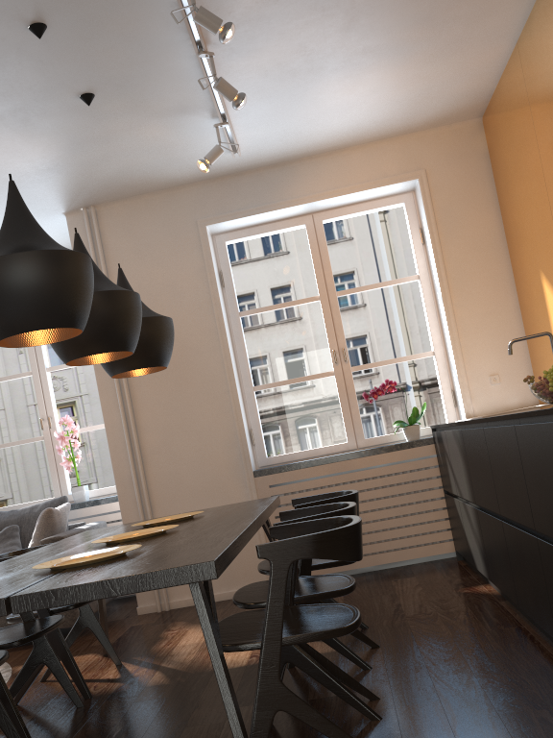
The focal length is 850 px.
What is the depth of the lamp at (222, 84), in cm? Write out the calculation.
Endpoints: (199, 54), (242, 107)
Physical size ≈ 31.6 cm
Size in the image = √((242 - 199)² + (107 - 54)²) = 68 px
Depth = focal length · physical size / size in the image = 850 · 31.6 / 68 = 395.0 cm
